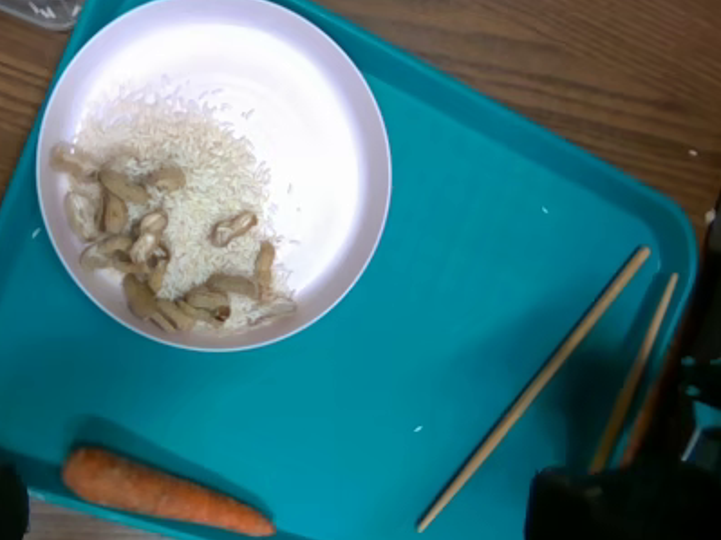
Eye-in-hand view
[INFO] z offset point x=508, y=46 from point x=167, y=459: 52 mm
